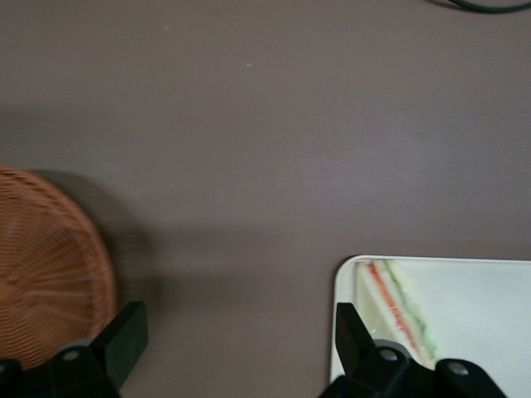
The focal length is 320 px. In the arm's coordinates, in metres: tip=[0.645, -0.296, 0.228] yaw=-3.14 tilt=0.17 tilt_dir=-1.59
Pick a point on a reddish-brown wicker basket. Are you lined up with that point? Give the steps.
Reddish-brown wicker basket: at (58, 290)
Where the gripper would land: (256, 247)
Gap right in the image ≈ -0.230 m
Gap up in the image ≈ -0.047 m
Image right, in the arm's axes = (cos(yaw), sin(yaw)) = (cos(-3.14), sin(-3.14)) = (-1.000, -0.002)
Image up, in the arm's axes = (-sin(yaw), cos(yaw)) = (0.002, -1.000)
Move = gap right × image right + gap up × image up = -0.230 × (-1.000, -0.002) + (-0.047) × (0.002, -1.000) = (0.230, 0.047) m
Target = tip + move = (0.645, -0.296) + (0.230, 0.047) = (0.875, -0.249) m
Length of the move = √(0.230² + 0.047²) = 0.235 m
Lined up (within 0.02 m)? 0.235 ≥ 0.02, so no
